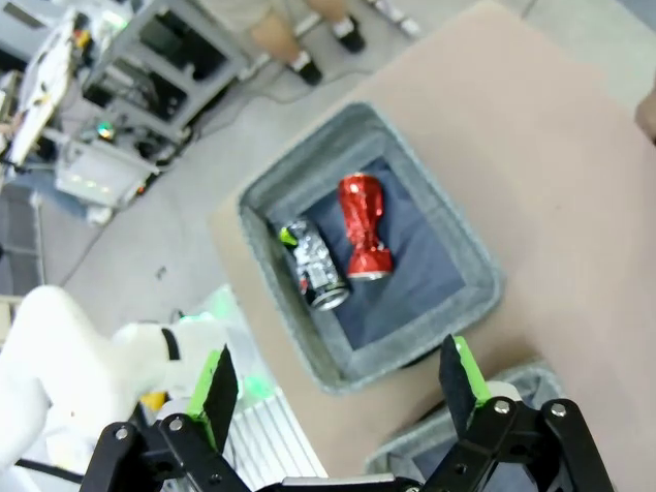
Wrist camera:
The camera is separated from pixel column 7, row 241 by 2.13 metres.
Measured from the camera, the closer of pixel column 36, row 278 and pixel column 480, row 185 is pixel column 480, row 185.
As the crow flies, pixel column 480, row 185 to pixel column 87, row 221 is 2.18 metres.
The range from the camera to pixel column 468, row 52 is 0.48 metres.
